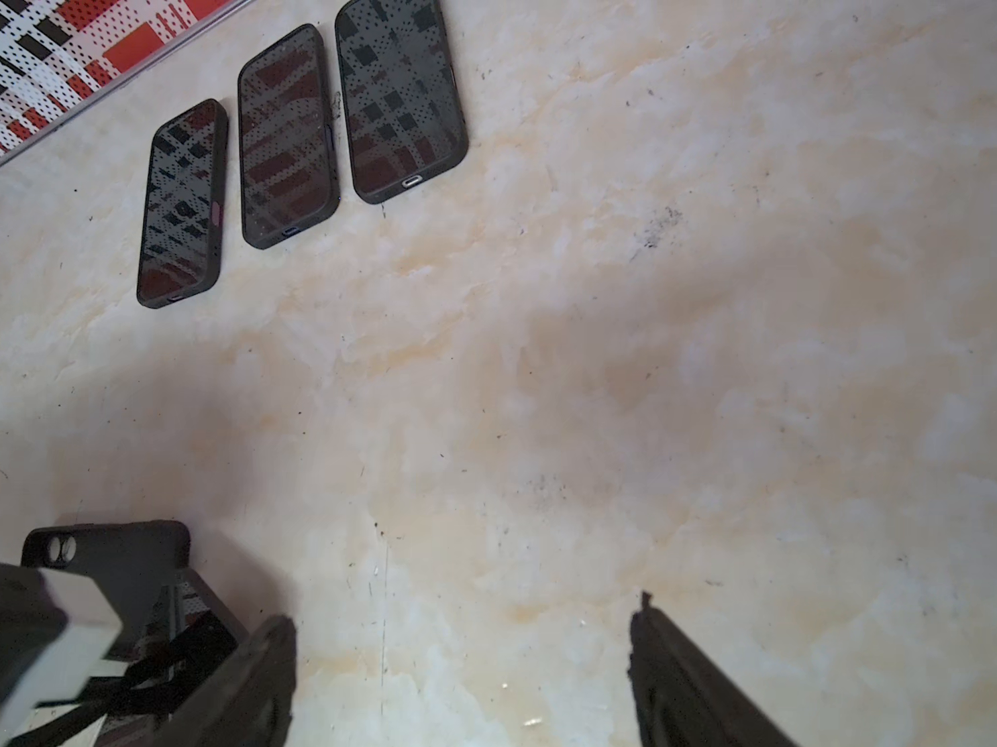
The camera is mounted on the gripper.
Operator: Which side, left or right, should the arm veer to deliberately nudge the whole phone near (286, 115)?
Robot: Left.
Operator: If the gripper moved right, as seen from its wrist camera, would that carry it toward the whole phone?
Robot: No.
